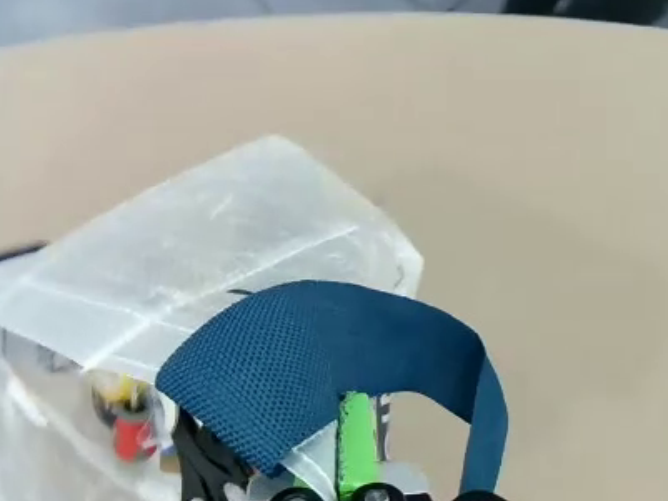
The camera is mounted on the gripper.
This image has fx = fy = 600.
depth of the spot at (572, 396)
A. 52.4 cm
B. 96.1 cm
A.
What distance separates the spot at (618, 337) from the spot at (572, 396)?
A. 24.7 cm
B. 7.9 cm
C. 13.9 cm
B.
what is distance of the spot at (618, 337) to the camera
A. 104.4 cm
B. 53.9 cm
B.
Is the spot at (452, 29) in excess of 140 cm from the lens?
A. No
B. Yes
A.
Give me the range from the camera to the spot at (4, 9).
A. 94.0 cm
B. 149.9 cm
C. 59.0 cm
B.
